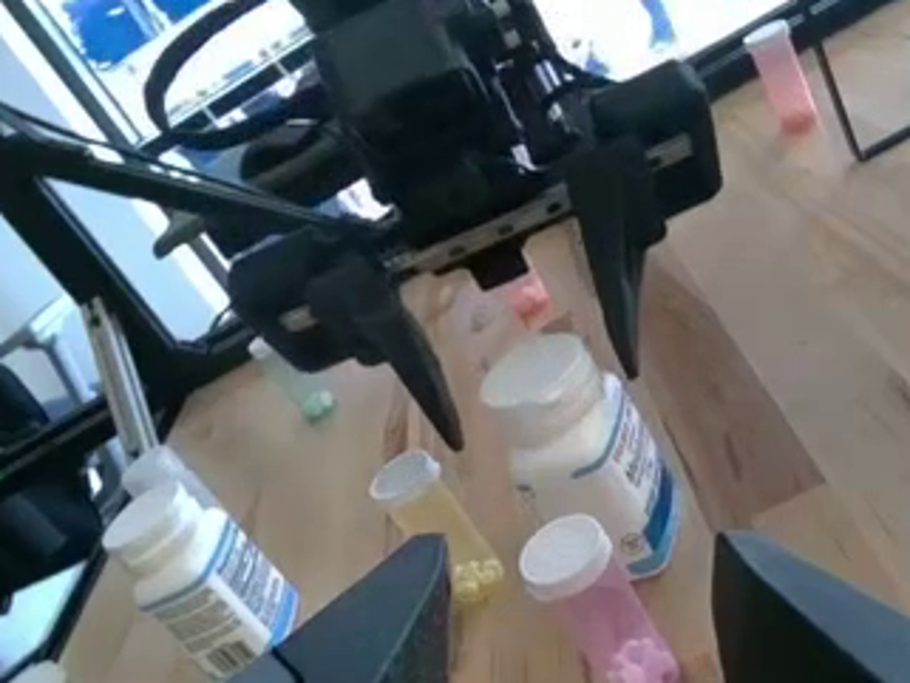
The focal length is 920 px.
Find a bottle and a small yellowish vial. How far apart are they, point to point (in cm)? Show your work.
Bottle: at (574, 454), depth ≈ 28.8 cm
Small yellowish vial: at (420, 503), depth ≈ 33.7 cm
Gap in the image plane ≈ 5.6 cm
Depth gap = 33.7 − 28.8 = 4.9 cm
Total distance = √(gap in the image plane² + depth gap²) = √(5.6² + 4.9²) = 7.4 cm
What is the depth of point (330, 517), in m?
0.479
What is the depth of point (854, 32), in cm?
65.7
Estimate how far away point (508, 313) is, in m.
0.573
